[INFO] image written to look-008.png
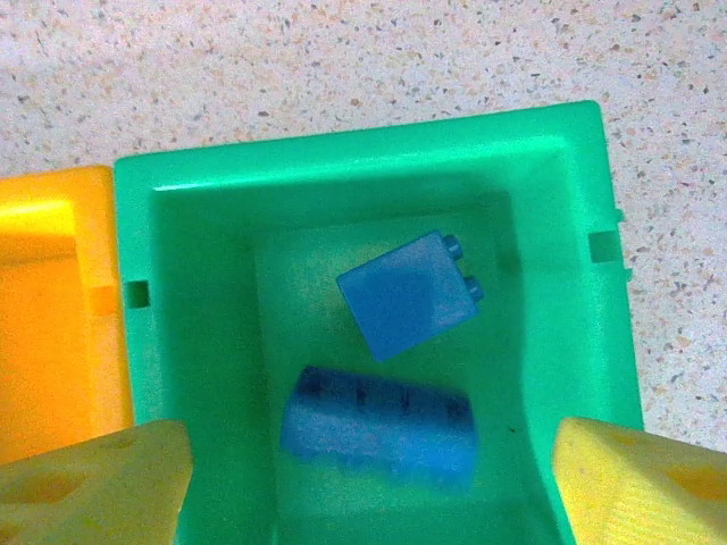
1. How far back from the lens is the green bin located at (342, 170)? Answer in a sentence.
Measured from the camera, the green bin located at (342, 170) is 10.9 cm away.
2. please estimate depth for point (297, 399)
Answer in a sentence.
From the viewpoint of this photo, point (297, 399) is 15.2 cm away.
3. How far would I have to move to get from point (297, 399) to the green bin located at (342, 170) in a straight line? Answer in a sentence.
Point (297, 399) and the green bin located at (342, 170) are 8.3 cm apart.
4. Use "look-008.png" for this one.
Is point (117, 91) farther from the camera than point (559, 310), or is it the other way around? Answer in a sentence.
Given point (117, 91) and point (559, 310), the farther one from the lens is point (117, 91).
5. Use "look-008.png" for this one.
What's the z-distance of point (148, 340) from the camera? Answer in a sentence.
The camera sees point (148, 340) at a depth of 10.8 cm.
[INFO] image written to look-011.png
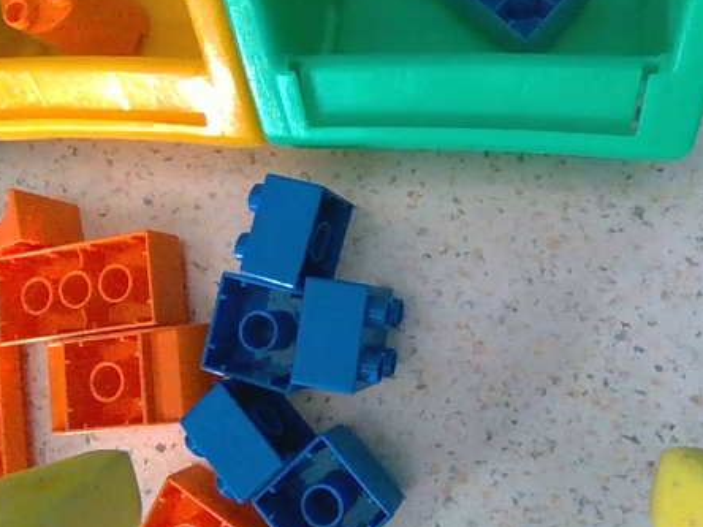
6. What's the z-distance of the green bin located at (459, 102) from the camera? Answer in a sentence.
The green bin located at (459, 102) is at a depth of 16.4 cm.
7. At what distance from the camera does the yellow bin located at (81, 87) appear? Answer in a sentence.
Relative to the camera, the yellow bin located at (81, 87) sits at a depth of 19.6 cm.
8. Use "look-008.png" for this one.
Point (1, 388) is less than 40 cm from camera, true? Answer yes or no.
Yes.
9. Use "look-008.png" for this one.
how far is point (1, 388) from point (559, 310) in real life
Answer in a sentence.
The distance of point (559, 310) from point (1, 388) is about 22.2 cm.
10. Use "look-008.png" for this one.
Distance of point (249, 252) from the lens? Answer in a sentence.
Point (249, 252) has a depth from the camera of 17.8 cm.
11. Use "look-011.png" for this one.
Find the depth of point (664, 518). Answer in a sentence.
The estimated depth of point (664, 518) from the camera is 8.8 cm.
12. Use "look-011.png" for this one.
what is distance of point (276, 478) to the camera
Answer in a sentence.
Along the camera's viewing axis, point (276, 478) is 18.6 cm out.
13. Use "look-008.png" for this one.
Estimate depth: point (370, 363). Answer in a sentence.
Point (370, 363) lies at roughly 17.8 cm from the camera.
